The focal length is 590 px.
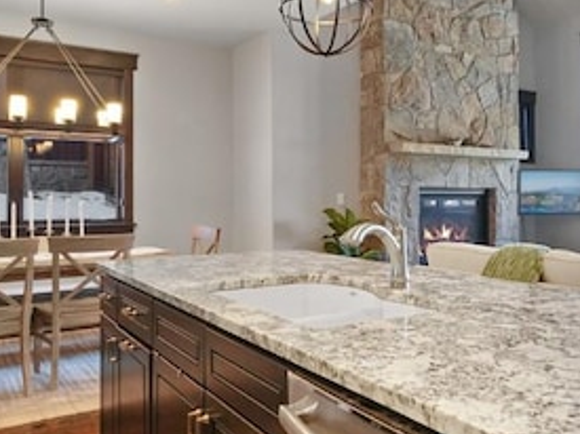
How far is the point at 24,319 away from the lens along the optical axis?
12.6 feet

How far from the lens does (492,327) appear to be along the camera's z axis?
132 cm

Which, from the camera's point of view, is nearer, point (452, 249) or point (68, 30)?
point (452, 249)

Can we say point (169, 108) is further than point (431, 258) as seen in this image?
Yes

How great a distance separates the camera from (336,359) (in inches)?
43.1

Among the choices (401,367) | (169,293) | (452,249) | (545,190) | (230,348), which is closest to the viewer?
(401,367)

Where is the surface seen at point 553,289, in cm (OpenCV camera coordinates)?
(81, 22, 174)

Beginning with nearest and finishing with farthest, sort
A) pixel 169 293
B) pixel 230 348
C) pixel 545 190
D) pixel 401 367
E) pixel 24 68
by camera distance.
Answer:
pixel 401 367 < pixel 230 348 < pixel 169 293 < pixel 24 68 < pixel 545 190

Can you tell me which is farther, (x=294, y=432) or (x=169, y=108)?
(x=169, y=108)

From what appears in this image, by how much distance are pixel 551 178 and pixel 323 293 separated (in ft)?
19.0

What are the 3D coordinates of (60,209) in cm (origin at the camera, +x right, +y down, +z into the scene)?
(-202, -9, 564)

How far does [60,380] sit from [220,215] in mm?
2484

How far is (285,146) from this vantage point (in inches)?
224

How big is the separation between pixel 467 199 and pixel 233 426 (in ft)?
19.1

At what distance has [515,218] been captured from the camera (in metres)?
7.06

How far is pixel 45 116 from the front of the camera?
5547 millimetres

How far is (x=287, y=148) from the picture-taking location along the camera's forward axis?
18.7 feet

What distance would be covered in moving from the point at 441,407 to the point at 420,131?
5.72 metres

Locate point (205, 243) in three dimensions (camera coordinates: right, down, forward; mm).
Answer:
(-609, 185, 4646)

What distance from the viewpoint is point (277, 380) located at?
1267 mm

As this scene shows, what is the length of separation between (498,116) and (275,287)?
18.5 feet

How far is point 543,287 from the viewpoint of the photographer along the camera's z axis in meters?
1.81

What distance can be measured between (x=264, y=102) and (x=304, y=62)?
1.87 feet
